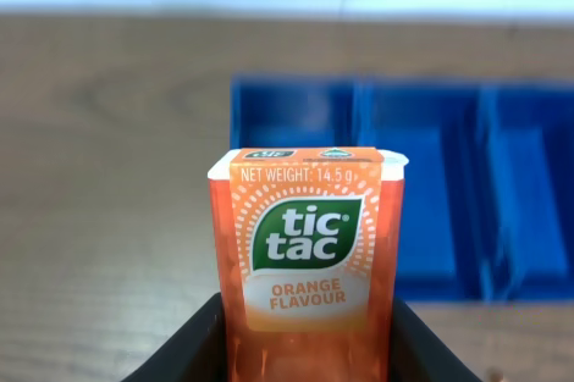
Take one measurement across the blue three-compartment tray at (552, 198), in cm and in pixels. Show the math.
Real size: about 17.2 cm
Edges: (439, 300), (445, 83)
Apparent size = sqrt((445 - 439)^2 + (300 - 83)^2) = 217 px
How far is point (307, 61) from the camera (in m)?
0.402
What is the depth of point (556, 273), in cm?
34.5
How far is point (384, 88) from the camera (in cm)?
30.6
